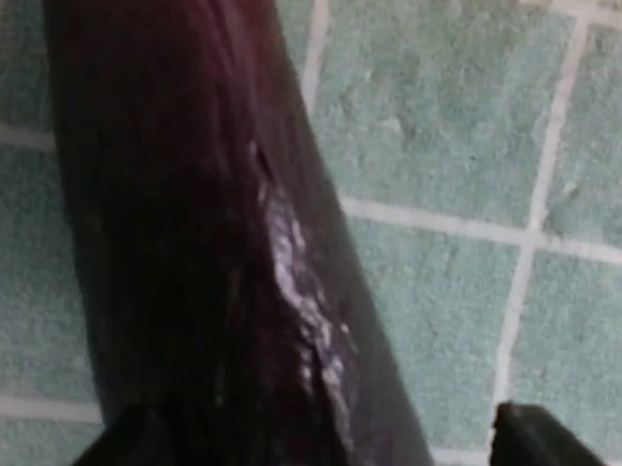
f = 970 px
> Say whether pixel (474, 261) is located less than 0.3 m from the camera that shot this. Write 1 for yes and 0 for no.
1
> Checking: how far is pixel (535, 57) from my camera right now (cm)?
Roughly 16.2 cm from the viewpoint.
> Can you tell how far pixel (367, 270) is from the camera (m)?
Pixel (367, 270) sits about 0.156 m away.
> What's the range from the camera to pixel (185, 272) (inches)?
The camera is 4.4 in from pixel (185, 272).
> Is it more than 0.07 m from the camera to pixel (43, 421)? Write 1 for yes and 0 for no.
1
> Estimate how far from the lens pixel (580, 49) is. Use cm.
Approximately 16.5 cm.
